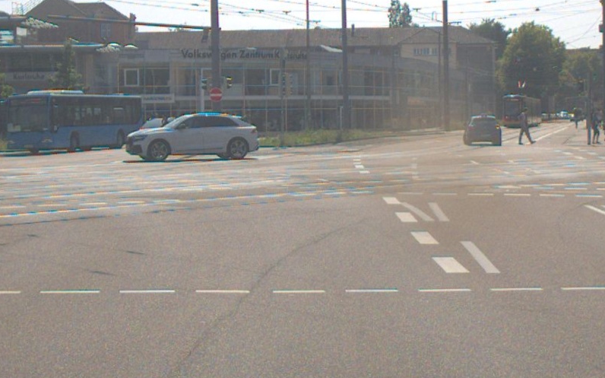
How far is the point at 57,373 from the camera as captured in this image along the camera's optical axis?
753 cm

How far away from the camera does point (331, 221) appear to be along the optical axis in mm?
18482

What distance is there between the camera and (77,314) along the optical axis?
9.91 m

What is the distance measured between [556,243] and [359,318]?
6.50 meters

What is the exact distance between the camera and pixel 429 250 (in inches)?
592

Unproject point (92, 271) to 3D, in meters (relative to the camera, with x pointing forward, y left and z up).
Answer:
(12.73, 2.17, -0.81)

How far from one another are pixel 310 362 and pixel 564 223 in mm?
11041

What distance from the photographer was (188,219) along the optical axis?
740 inches

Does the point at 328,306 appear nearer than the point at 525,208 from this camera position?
Yes

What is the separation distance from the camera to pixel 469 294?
439 inches

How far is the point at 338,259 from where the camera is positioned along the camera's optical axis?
551 inches

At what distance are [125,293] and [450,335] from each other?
11.0 feet

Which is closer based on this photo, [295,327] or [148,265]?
[295,327]

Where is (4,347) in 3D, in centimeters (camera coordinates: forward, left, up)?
(848, 205, -104)

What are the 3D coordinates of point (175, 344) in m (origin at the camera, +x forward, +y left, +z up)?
(8.55, 0.87, -1.02)

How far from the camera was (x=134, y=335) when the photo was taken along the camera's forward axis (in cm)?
901

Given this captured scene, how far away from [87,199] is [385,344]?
15.3m

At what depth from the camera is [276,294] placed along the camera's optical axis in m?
11.1

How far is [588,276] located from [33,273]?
5.66m

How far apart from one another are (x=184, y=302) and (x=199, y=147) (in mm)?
34821

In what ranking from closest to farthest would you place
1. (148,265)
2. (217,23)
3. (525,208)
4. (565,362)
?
(565,362) < (148,265) < (525,208) < (217,23)

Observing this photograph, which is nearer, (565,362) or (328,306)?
(565,362)

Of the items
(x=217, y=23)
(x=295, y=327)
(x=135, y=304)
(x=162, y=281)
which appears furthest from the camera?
(x=217, y=23)
